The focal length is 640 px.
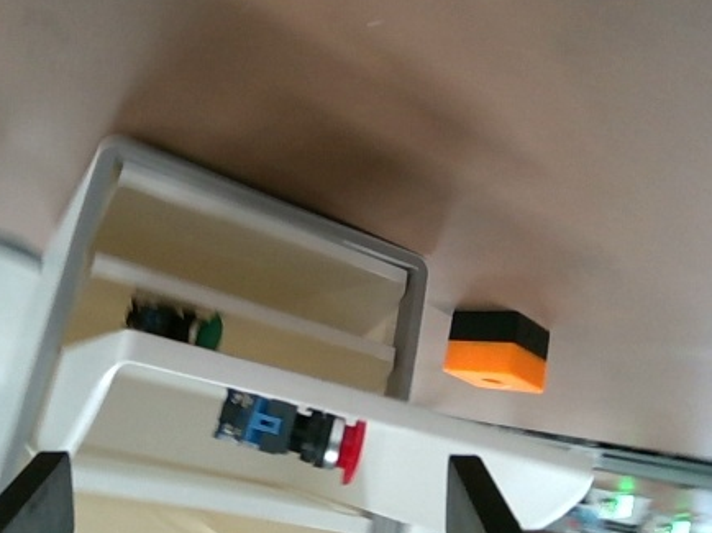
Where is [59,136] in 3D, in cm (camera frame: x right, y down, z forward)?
(-22.4, -9.8, 45.8)

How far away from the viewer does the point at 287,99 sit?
1.139 feet

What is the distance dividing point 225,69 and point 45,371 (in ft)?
0.698

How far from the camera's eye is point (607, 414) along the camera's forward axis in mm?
1068

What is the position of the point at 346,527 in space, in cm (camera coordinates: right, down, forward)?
(-0.8, 19.2, 47.4)

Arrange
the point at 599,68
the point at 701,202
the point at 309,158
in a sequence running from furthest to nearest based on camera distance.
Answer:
the point at 309,158, the point at 701,202, the point at 599,68

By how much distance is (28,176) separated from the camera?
1.828ft

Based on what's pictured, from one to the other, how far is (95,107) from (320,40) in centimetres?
19.0

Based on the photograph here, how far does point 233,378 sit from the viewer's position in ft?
0.813

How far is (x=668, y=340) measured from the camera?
2.045 ft

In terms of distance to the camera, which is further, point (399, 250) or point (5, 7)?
point (399, 250)

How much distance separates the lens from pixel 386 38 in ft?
0.929

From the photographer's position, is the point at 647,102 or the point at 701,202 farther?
the point at 701,202

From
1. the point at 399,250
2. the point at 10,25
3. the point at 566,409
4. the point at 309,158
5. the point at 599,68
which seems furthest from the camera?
the point at 566,409

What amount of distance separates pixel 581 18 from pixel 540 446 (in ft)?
0.665

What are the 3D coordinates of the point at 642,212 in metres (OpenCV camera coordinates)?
(0.169, -0.033, 0.393)

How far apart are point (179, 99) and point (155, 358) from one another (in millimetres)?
195

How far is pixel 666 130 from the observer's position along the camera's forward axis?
30.9 cm

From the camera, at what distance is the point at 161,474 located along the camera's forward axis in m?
0.398

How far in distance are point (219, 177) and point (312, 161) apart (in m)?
0.083

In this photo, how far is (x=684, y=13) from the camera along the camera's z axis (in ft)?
0.783

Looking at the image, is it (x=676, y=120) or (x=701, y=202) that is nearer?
(x=676, y=120)

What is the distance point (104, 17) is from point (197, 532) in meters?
0.338
